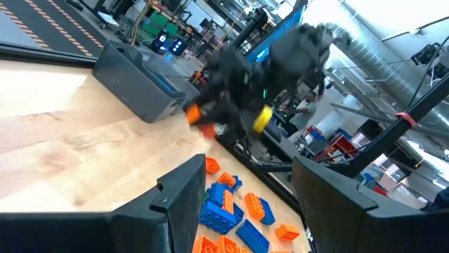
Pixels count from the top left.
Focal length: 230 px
Operator: Lateral offset direction of the grey bin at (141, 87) relative to the TCP: left or right? Reply in plain English.
Robot: Left for the grey bin.
Operator: Lateral offset direction of the blue block at (217, 218) relative to the TCP: left or right? Reply in plain English.
Robot: Left for the blue block at (217, 218).
Operator: how far forward along the gripper's pointing direction is the grey bin relative to the finger tips
Answer in cm. Reply in plain English.
Robot: Looks like 40.1 cm.
Operator: how much further forward from the gripper tips to the blue block at (217, 218)
Answer in cm. Reply in plain English.
Robot: 20.7 cm from the fingertips.
Operator: I'm the arm. In my wrist camera, how far is the blue block at (217, 218) above or below where I'm pointing, in cm? Reply in plain English.
Robot: That's 21.3 cm down, gripper frame.
